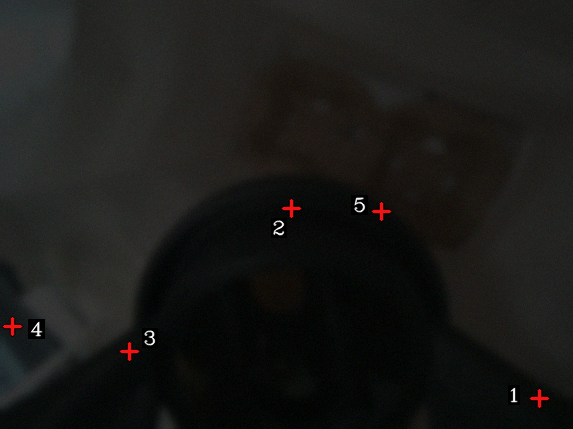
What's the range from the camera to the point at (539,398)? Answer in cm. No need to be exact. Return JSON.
{"value_cm": 6}
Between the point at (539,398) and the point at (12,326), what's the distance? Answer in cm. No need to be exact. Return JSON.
{"value_cm": 41}
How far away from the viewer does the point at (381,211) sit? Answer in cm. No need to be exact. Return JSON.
{"value_cm": 9}
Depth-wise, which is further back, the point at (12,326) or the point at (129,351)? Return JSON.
{"value": "point at (12,326)"}
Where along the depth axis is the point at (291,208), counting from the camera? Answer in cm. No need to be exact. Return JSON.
{"value_cm": 9}
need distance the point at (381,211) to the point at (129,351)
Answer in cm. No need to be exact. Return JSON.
{"value_cm": 7}
